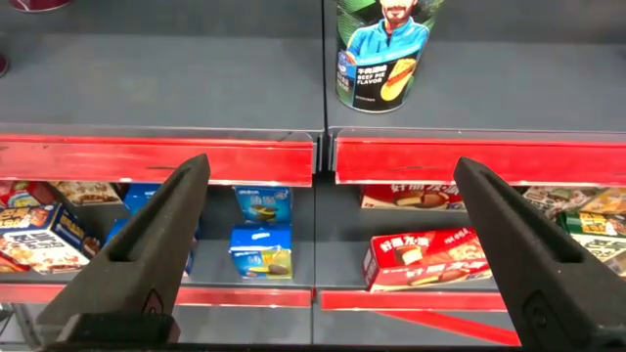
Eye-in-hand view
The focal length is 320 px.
<question>Of the two, the red box at (421, 259) and the spot at pixel (213, 26), which is closest to the camera? Answer in a sentence.</question>
<answer>The spot at pixel (213, 26) is in front.</answer>
<question>Estimate the distance that separates the spot at pixel (106, 195) and the red box at (421, 259). Use millimetres. Tell me briefly.</question>
<answer>Looks like 564 millimeters.</answer>
<question>camera to the spot at pixel (387, 206) distance pls
Use millimetres. Answer in a sentence.</question>
<answer>That's 629 millimeters.</answer>
<question>camera to the spot at pixel (549, 231) distance pls
Use millimetres. Tell me briefly.</question>
<answer>Depth: 86 millimeters.</answer>
<question>Say how far the spot at pixel (562, 50) is from the spot at pixel (213, 26). Use millimetres. Tell me briefly.</question>
<answer>About 349 millimeters, straight-line.</answer>
<question>So is the spot at pixel (106, 195) further from the camera than 1100 millimeters, would you say? Answer yes or no.</question>
<answer>No.</answer>
<question>Who's farther from the camera here, the spot at pixel (562, 50) or the spot at pixel (158, 279)? Answer in a sentence.</question>
<answer>That would be the spot at pixel (562, 50).</answer>
<question>What is the distance between the spot at pixel (549, 231) and the spot at pixel (528, 133), measured point to point? Use millimetres. Answer in a sentence.</question>
<answer>My estimate is 198 millimeters.</answer>
